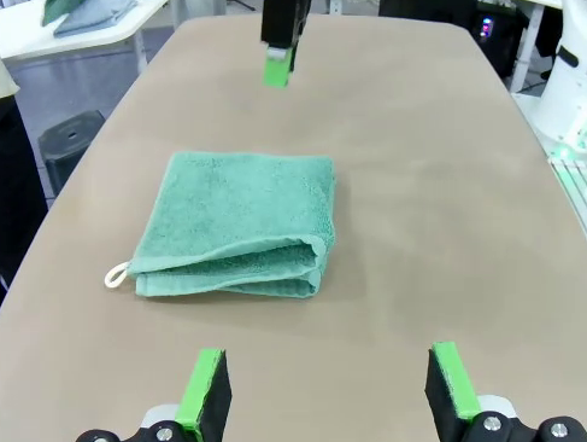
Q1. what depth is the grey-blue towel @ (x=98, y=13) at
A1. about 0.864 m

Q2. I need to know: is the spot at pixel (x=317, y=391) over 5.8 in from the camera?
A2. yes

